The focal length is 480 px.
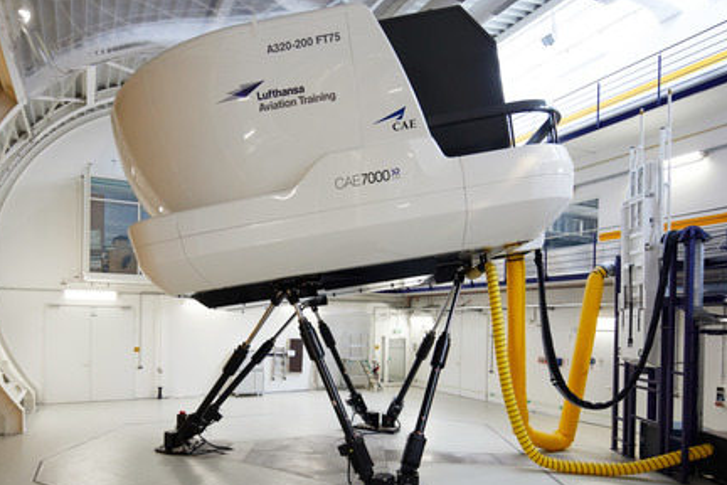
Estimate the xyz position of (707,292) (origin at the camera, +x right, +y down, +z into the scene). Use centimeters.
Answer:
(458, 68, 694)

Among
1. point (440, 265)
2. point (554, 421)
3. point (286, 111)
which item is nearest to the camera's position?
point (286, 111)

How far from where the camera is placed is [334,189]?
338cm

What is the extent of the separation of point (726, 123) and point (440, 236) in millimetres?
7031

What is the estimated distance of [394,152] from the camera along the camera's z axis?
3.46m

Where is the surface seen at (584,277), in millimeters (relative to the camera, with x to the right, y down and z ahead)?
(3748, 610, 8671)

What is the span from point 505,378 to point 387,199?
261cm

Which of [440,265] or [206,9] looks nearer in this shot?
[206,9]

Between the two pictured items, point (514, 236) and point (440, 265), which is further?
point (440, 265)

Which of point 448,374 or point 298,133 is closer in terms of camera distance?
point 298,133

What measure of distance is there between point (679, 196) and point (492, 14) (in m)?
4.86

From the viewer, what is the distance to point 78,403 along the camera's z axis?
9466 millimetres

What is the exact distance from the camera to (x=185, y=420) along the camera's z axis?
19.1ft

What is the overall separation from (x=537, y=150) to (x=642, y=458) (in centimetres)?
475

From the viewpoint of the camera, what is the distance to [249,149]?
11.0ft

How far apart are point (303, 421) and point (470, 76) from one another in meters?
6.22

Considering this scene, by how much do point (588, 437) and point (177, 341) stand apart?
8.33 m

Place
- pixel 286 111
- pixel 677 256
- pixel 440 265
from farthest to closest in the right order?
pixel 677 256, pixel 440 265, pixel 286 111

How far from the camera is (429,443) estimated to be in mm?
6654

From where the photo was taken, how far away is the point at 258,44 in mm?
3389

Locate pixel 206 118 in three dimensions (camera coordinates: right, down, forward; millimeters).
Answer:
(-1094, -851, 3307)

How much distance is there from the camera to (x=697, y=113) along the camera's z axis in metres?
8.23

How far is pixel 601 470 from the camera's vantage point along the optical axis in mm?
5495
